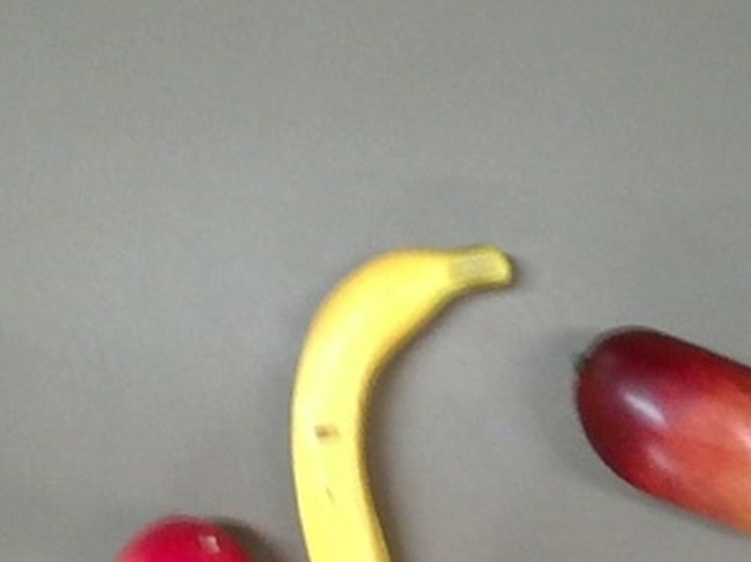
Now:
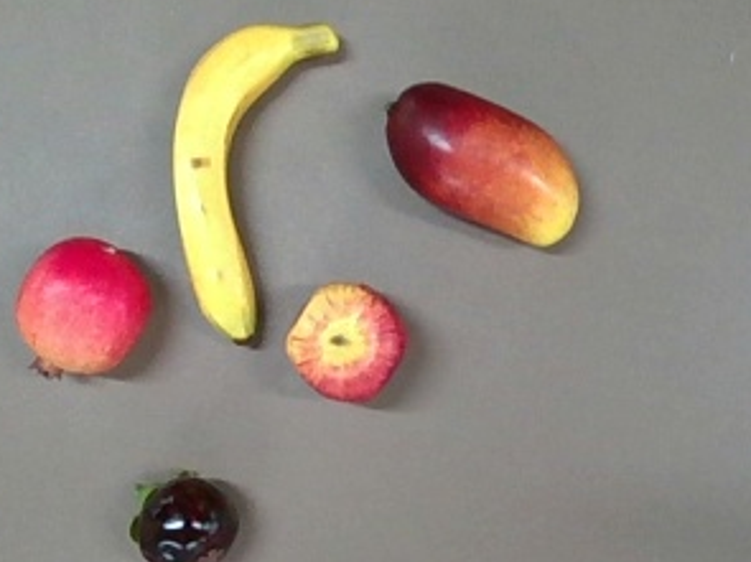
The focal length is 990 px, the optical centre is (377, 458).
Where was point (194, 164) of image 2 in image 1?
[319, 433]
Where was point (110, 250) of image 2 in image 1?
[211, 539]
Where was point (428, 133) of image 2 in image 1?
[635, 400]
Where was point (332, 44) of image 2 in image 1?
[501, 271]
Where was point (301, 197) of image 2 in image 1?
[460, 462]
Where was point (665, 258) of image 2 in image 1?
out of view
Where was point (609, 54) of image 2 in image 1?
out of view
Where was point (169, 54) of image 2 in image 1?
[295, 280]
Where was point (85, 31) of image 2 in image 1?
[195, 253]
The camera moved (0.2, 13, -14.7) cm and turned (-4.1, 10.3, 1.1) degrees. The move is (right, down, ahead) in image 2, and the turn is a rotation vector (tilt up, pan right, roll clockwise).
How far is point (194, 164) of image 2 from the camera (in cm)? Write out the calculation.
Same point in image 1: (319, 433)
Lens distortion: small
Corrected for the turn = (319, 433) rotated by (4.1, -10.3, -1.1) degrees = (135, 363)
Parallax in y = 363 - 164 = 199 px
Pixels from centre = 363 - 458 = -95 px
Depth = (focal length × move down - pixels from centre × move ahead) / parallax = (990 × 13 - (-95) × (-14.7)) / 199 = (12870 - 1396.5) / 199 = 11473.5 / 199 = 57.7 cm
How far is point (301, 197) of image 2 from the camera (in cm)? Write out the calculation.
Same point in image 1: (460, 462)
Lens distortion: small
Corrected for the turn = (460, 462) rotated by (4.1, -10.3, -1.1) degrees = (281, 391)
Parallax in y = 391 - 197 = 194 px
Pixels from centre = 391 - 458 = -67 px
Depth = (focal length × move down - pixels from centre × move ahead) / parallax = (990 × 13 - (-67) × (-14.7)) / 194 = (12870 - 984.9) / 194 = 11885.1 / 194 = 61.3 cm
